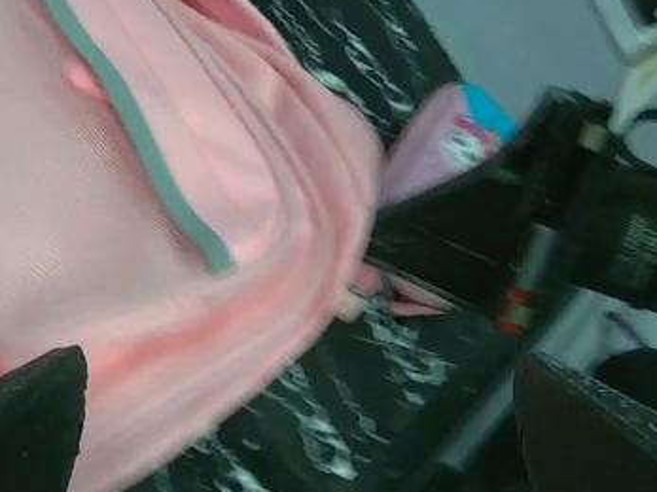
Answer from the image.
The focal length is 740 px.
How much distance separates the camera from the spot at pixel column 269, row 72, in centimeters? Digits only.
35.7

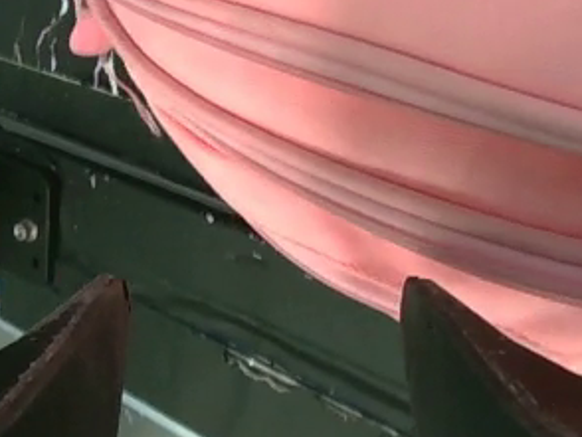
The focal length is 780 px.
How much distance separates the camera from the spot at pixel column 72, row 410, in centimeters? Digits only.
10.9

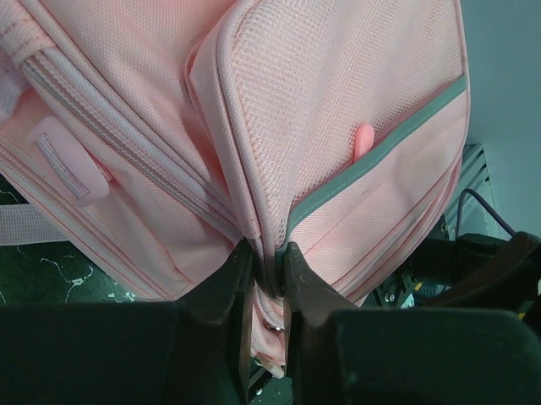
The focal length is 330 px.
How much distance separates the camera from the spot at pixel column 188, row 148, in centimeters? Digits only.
11.6

